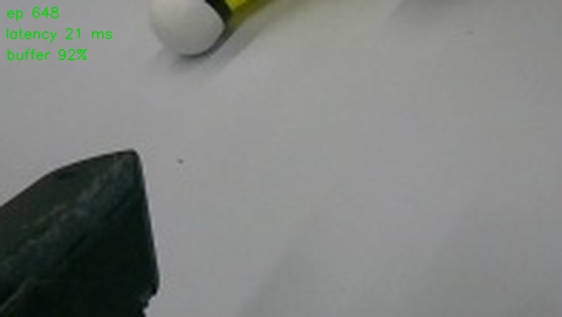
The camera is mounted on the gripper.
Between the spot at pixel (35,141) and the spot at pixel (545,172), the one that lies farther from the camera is the spot at pixel (35,141).
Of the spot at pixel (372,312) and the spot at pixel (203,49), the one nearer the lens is the spot at pixel (372,312).
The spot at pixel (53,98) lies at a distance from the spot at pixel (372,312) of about 0.179 m.
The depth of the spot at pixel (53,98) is 0.272 m.
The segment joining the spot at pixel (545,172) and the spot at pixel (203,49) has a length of 0.144 m.
